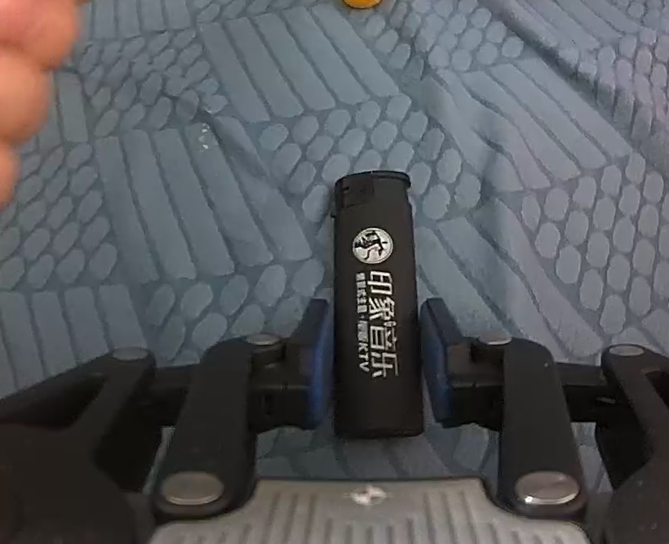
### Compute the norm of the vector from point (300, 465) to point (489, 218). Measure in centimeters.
10.1 centimetres.

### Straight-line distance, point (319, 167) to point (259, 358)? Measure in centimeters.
12.0 centimetres.

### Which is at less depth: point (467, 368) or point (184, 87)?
Point (467, 368).

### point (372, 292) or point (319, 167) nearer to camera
Point (372, 292).

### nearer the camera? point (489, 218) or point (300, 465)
Point (300, 465).

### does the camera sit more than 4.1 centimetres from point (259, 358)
Yes.

